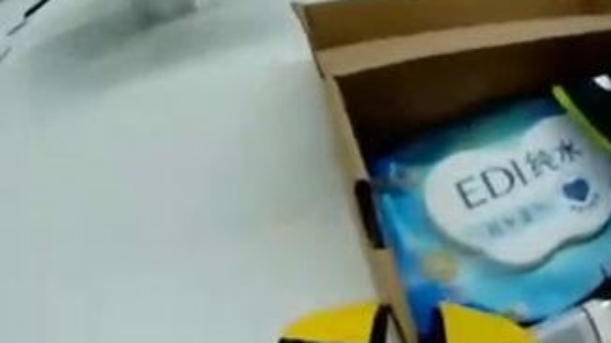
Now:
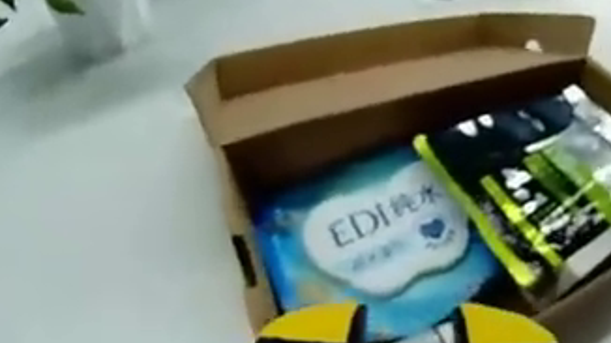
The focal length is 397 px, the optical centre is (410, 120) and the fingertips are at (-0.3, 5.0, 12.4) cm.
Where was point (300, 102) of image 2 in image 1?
[422, 43]
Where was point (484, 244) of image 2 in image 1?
out of view
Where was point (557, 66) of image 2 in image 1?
out of view
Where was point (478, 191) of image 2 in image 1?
out of view
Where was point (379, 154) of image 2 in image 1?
[509, 107]
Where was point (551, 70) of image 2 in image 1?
out of view
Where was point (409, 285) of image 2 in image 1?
[551, 255]
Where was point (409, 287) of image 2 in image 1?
[551, 257]
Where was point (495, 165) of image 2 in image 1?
out of view
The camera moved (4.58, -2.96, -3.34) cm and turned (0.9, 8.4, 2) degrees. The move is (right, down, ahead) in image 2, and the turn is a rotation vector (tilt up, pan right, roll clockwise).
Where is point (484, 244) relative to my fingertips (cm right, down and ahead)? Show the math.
In image 1: out of view, so can't triangulate
Depth ≈ 23.8 cm
Right of the camera ≈ 4.7 cm
Down from the camera ≈ 7.8 cm
From the fingertips = (right, down, depth) - fingertips = (4.7, 7.8, 23.8) - (-0.3, 5.0, 12.4) = (5.0, 2.8, 11.4) cm
Between the fingers? no
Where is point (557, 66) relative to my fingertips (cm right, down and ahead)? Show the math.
In image 1: out of view, so can't triangulate
Depth ≈ 30.6 cm
Right of the camera ≈ 12.0 cm
Down from the camera ≈ -4.4 cm
From the fingertips = (right, down, depth) - fingertips = (12.0, -4.4, 30.6) - (-0.3, 5.0, 12.4) = (12.3, -9.4, 18.2) cm
Between the fingers? no
